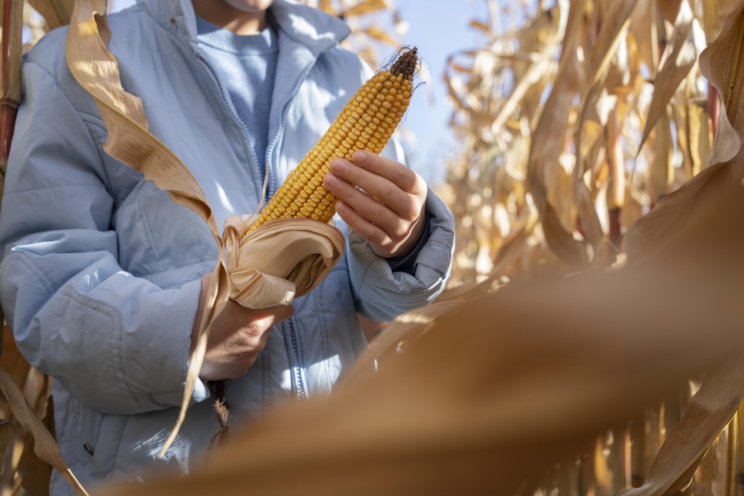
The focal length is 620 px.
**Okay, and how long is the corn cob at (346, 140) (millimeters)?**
164

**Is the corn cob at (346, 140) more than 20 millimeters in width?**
yes

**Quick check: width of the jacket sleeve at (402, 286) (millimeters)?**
106

